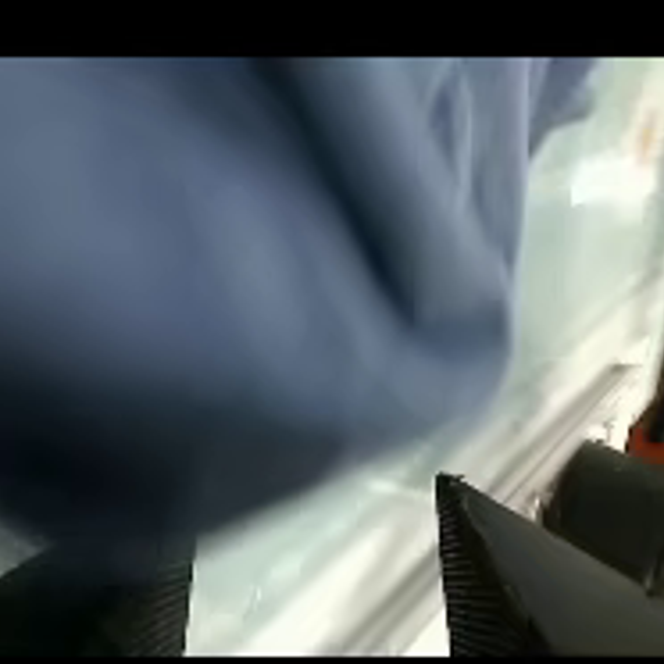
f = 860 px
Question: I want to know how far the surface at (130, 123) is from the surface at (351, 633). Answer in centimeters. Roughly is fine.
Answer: ~25 centimetres

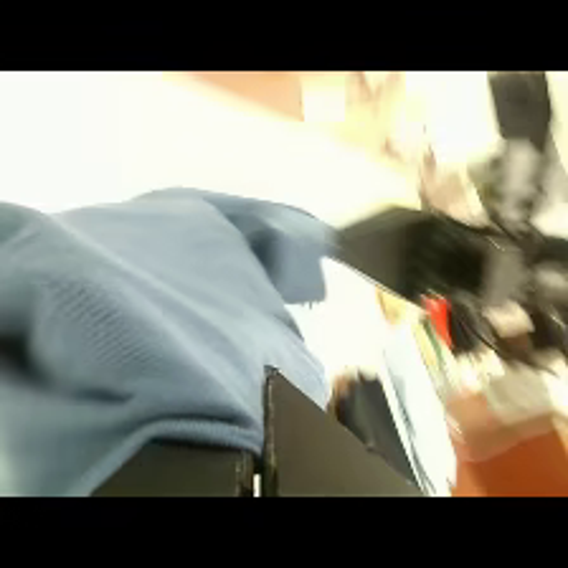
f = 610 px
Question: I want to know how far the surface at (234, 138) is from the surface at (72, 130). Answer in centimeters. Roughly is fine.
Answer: ~44 centimetres

